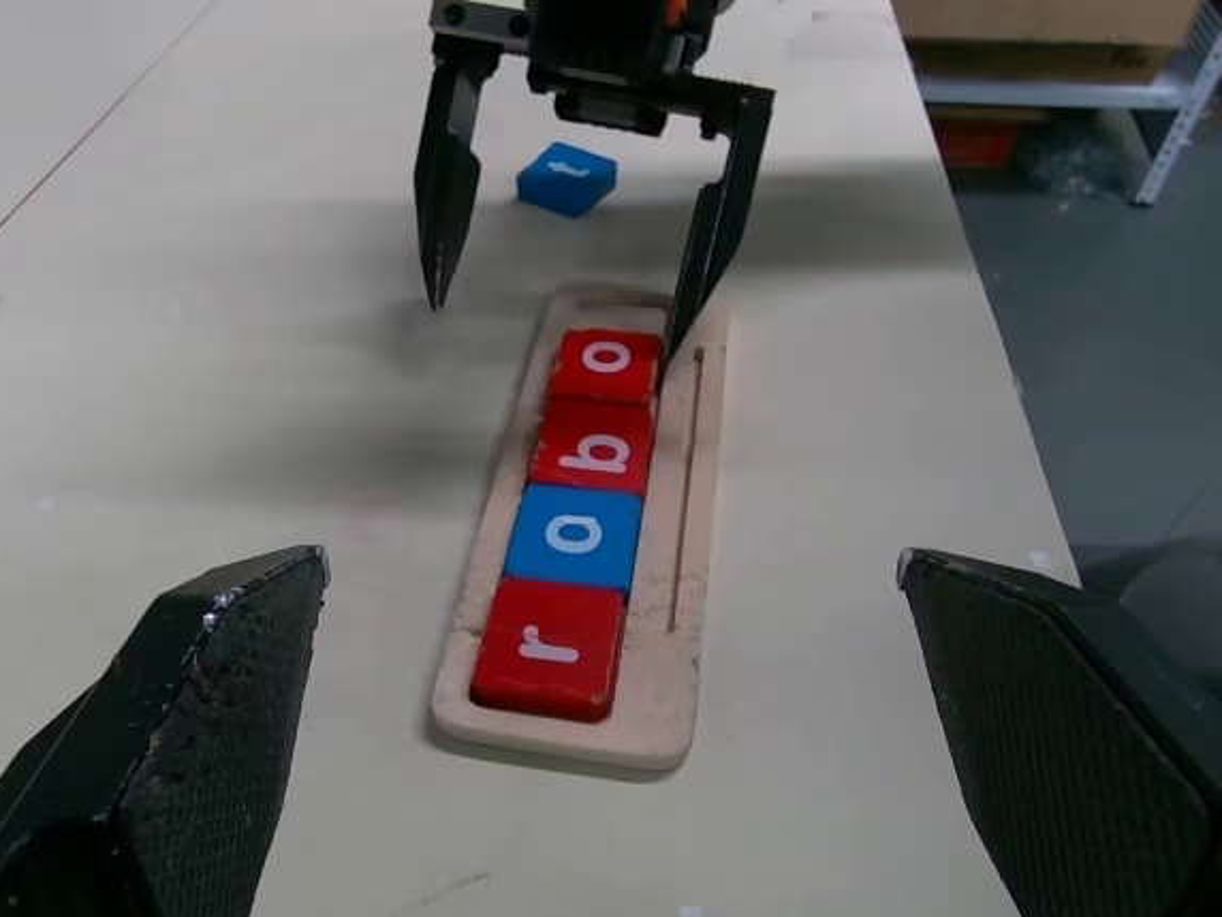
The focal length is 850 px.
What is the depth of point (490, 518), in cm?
22.4
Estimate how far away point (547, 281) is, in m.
0.296
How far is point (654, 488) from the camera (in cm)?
22.7
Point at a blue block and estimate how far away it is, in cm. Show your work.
Pixel: (569, 180)
Edges: (528, 166), (607, 194)
Size in pixels = sqrt((607 - 528)**2 + (194 - 166)**2) = 84 px
Real size ~ 3.3 cm
Distance from the camera = focal length * real size / size in pixels = 850 * 3.3 / 84 = 33.4 cm
